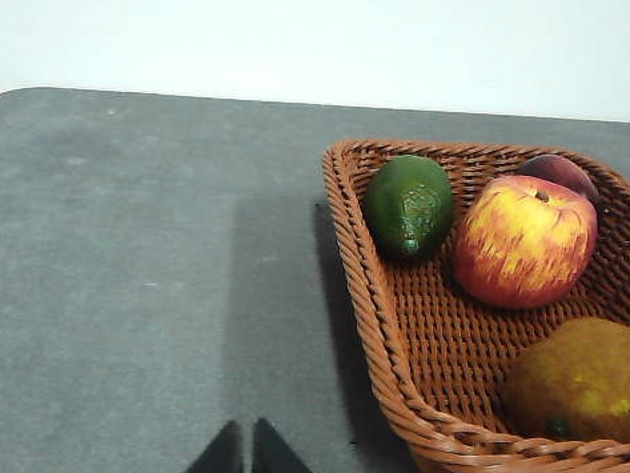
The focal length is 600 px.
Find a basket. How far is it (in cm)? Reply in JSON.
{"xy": [398, 360], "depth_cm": 22.8}
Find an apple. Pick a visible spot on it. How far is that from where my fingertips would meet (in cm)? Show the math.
Where the fingertips would meet: at (253, 437), depth ≈ 12.3 cm
Apple: at (526, 237), depth ≈ 31.1 cm
Forward = object depth - fingertip depth = 31.1 - 12.3 = 18.8 cm
Right of the fingertips ≈ 14.1 cm
Down from the fingertips ≈ -5.8 cm
Total distance = √(forward² + right² + down²) = √(18.8² + 14.1² + (-5.8)²) = 24.2 cm
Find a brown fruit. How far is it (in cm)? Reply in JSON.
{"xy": [589, 380], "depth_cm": 24.0}
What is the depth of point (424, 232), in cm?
36.0
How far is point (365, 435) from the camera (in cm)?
27.8
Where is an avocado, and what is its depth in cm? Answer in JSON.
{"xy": [410, 207], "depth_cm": 35.8}
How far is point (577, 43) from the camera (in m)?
0.67
